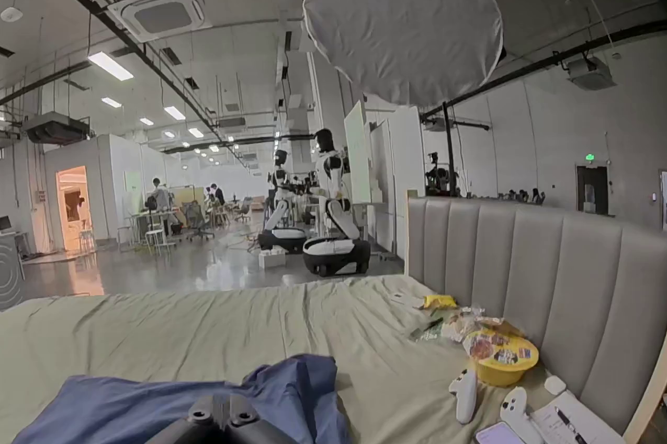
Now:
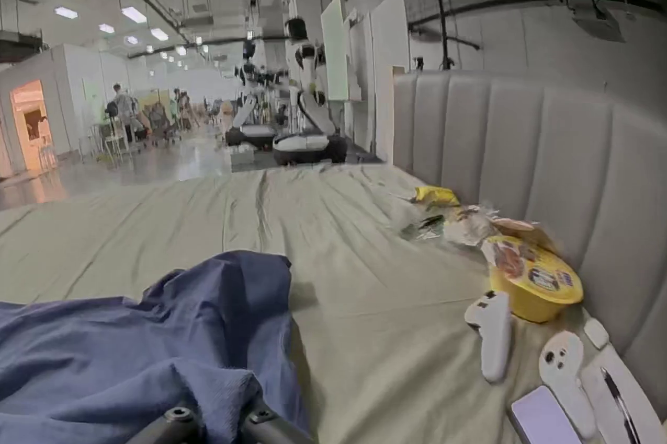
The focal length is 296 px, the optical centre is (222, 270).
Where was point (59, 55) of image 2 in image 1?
[104, 144]
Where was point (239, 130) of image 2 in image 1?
[271, 233]
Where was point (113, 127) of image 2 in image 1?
[151, 220]
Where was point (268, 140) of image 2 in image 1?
[298, 243]
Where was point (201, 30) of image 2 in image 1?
[233, 129]
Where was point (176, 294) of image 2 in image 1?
[265, 379]
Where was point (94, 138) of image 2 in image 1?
[132, 228]
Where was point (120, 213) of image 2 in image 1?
[195, 316]
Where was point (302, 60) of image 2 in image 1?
[330, 171]
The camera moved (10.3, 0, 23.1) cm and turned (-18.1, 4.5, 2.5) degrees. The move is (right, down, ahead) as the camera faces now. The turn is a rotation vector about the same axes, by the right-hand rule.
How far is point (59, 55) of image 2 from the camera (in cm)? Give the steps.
Same point in image 1: (104, 144)
Lens distortion: too large to triangulate
Depth ~ 514.9 cm
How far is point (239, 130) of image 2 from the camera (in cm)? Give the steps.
Same point in image 1: (271, 233)
Lens distortion: too large to triangulate
Depth ~ 368.2 cm
